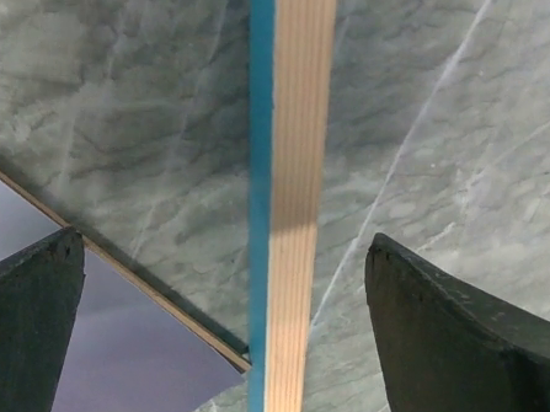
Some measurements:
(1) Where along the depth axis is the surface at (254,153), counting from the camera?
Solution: Approximately 15.5 cm.
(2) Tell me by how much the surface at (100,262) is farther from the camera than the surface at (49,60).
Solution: Approximately 3.4 cm.
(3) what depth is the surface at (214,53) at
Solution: Approximately 13.9 cm.
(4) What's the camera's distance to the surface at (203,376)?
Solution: Approximately 20.4 cm.
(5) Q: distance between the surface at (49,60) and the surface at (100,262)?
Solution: Approximately 6.3 cm.
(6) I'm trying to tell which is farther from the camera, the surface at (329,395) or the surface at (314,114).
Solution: The surface at (329,395).
